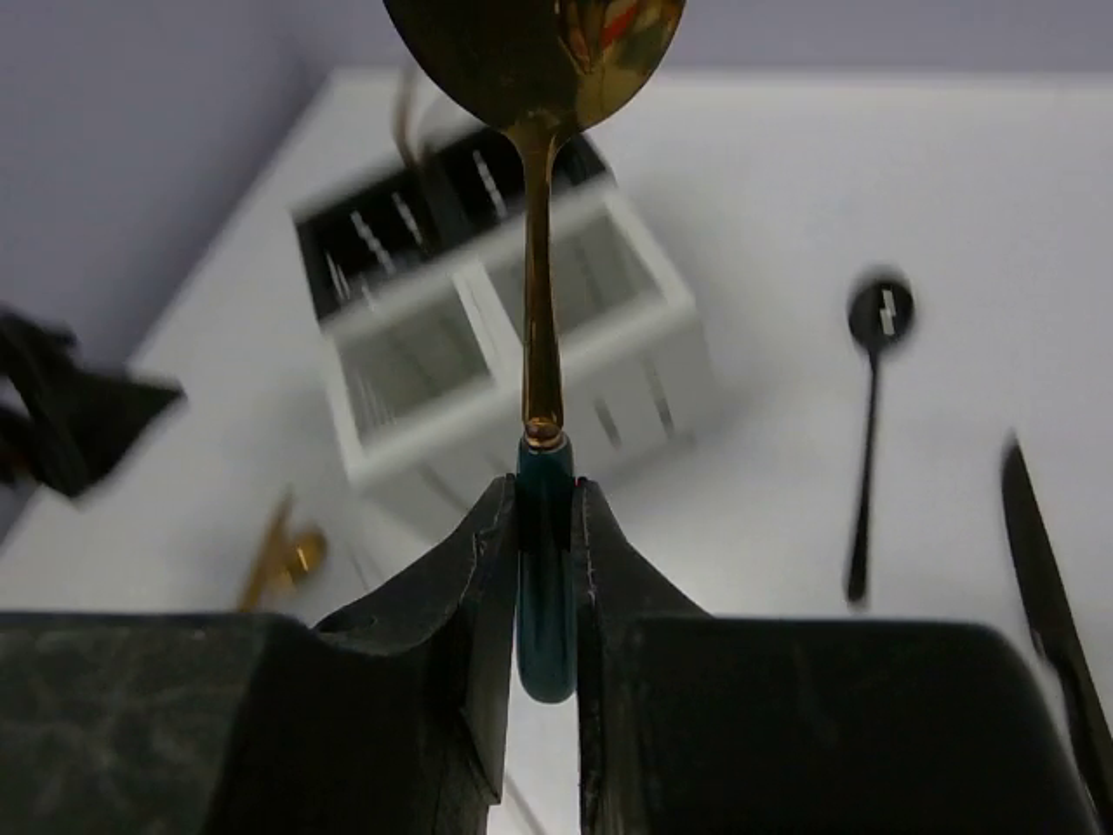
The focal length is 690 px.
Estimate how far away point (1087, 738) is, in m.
0.302
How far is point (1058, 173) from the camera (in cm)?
44.5
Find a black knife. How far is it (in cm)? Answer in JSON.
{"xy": [1044, 574], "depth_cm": 33.6}
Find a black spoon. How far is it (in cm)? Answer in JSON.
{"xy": [870, 435], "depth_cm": 39.7}
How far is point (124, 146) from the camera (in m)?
0.623
